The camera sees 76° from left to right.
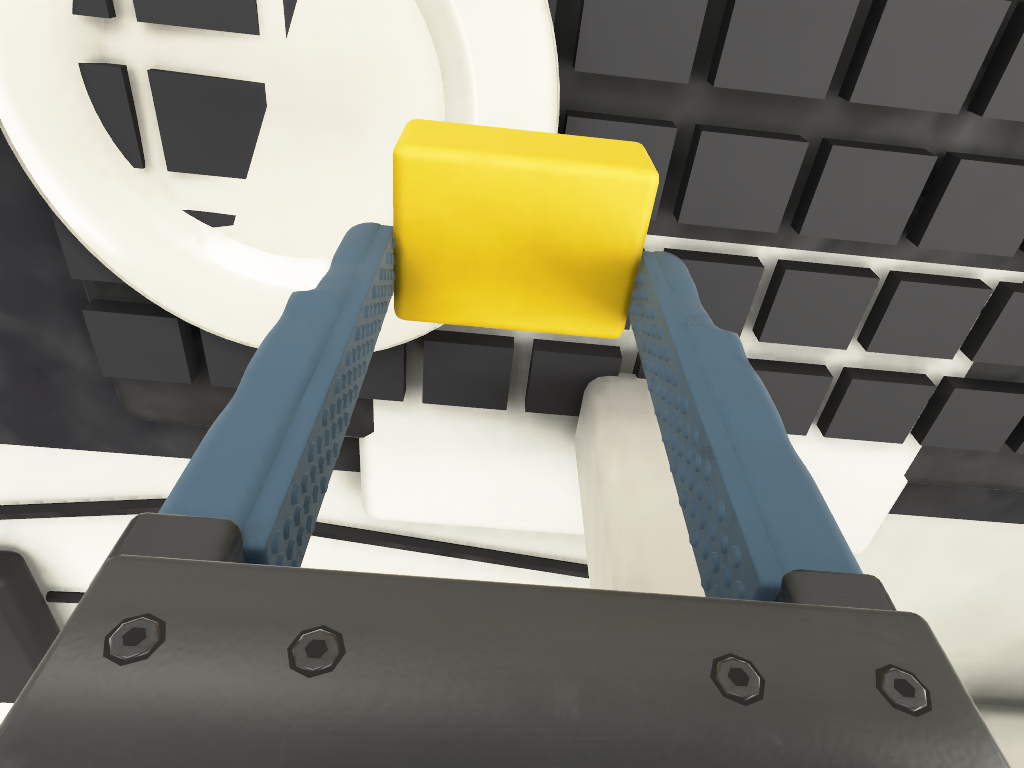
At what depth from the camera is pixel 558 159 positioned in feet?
0.476

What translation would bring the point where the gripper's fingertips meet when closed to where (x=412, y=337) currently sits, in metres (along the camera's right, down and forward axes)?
(-0.042, 0.010, 0.104)

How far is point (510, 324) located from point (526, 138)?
45 mm

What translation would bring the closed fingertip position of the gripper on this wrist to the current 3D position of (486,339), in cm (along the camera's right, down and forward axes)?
(-1.2, 0.9, 13.1)

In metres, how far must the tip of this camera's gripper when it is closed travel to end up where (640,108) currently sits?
0.116

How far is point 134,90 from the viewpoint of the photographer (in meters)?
0.235

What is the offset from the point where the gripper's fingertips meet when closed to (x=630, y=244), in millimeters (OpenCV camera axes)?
(27, -4, -11)

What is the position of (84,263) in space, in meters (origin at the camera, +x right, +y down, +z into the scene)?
(-0.176, -0.050, 0.270)

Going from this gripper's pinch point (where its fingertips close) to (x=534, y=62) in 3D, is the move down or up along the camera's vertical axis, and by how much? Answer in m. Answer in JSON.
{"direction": "up", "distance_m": 0.074}

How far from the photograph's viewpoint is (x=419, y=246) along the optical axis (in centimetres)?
15.5

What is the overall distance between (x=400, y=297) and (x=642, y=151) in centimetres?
6.8

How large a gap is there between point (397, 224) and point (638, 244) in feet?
0.186

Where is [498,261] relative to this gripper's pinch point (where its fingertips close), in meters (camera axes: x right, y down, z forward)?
(-0.004, 0.000, -0.008)

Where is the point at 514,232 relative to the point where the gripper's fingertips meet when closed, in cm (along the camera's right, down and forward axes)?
(0.0, -0.6, -1.3)

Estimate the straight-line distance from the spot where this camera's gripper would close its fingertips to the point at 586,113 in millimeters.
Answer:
107

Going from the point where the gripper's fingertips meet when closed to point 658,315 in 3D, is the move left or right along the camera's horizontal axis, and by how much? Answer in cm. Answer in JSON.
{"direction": "right", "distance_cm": 3.0}

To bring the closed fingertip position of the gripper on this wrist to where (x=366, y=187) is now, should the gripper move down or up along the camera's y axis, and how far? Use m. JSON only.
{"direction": "up", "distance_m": 0.045}

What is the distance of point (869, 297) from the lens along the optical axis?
10.88 inches

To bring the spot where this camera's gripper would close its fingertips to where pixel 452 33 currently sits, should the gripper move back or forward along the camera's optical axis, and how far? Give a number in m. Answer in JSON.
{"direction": "forward", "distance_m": 0.045}

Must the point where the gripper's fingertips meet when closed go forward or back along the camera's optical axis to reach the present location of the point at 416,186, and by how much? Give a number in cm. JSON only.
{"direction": "back", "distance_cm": 1.9}
